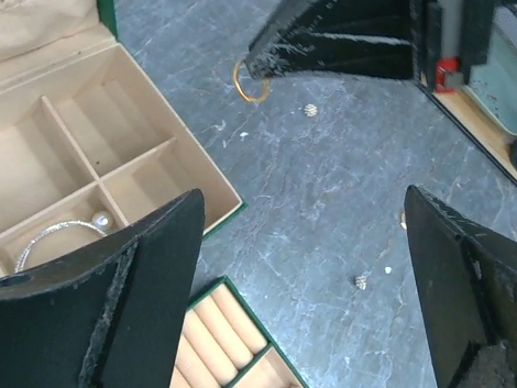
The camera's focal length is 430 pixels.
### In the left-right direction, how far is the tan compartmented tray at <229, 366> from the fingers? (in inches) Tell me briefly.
2.3 inches to the left, roughly.

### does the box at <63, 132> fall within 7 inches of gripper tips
No.

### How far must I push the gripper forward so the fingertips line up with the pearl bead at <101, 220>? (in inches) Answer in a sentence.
I'd say 3.4 inches.

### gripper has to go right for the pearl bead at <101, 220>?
No.

